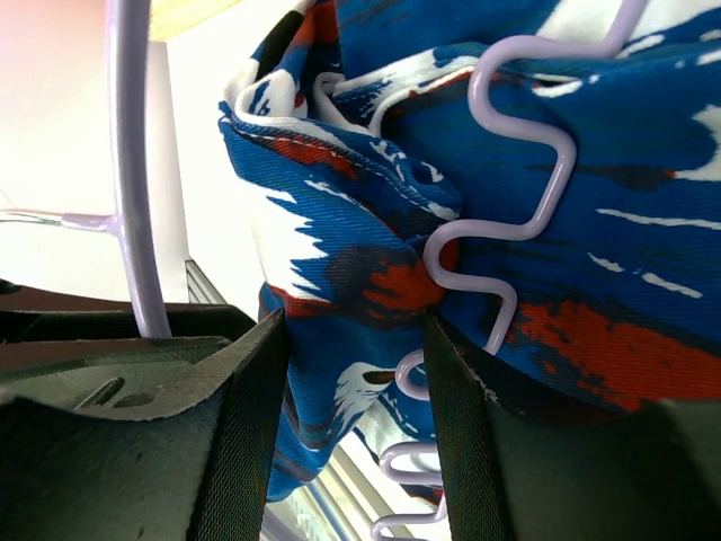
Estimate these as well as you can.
Q: I'd like the distance from the camera to pixel (x=395, y=50). (in cm)
A: Approximately 15.3 cm.
Q: What is the distance between pixel (x=397, y=116) and pixel (x=521, y=236), measured point to point? (in cm)
A: Approximately 6.7 cm.
Q: Is pixel (x=424, y=311) further back in the scene than pixel (x=657, y=290)? Return a boolean.
A: True
Q: So how much further back is pixel (x=607, y=143) than pixel (x=537, y=446), then? (in cm)
A: Approximately 5.1 cm.
Q: I'm trying to figure out how much farther back pixel (x=397, y=116) is than pixel (x=521, y=236). Any idea? (in cm)
A: Approximately 3.3 cm.
